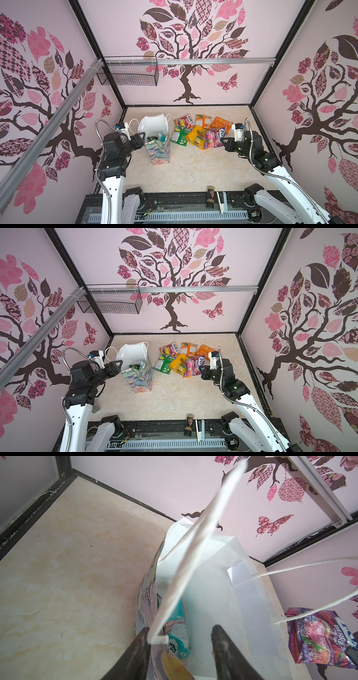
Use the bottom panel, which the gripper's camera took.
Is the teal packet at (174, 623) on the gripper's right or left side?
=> Left.
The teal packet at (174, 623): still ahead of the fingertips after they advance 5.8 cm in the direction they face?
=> Yes.
